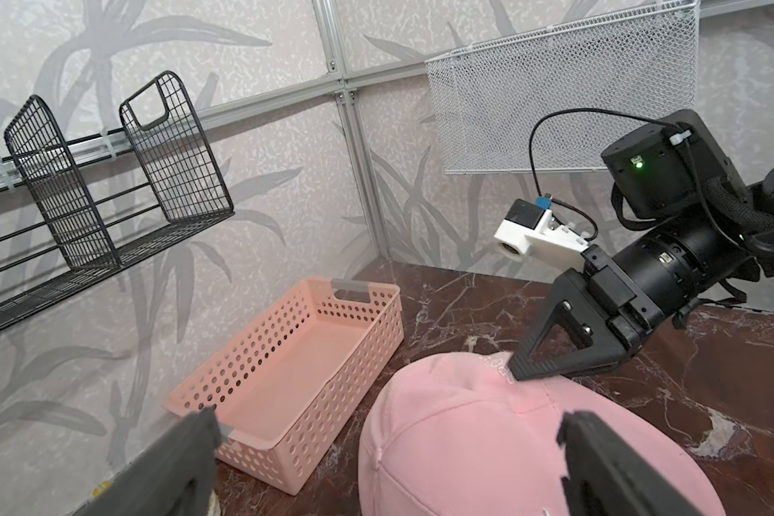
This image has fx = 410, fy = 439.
Compared with the fingertips, the pink baseball cap sits off to the side by 4 centimetres to the right.
The pink baseball cap appears at a camera distance of 23 centimetres.
Per the wrist feed, pointing the jaws at the pink baseball cap needs a move down.
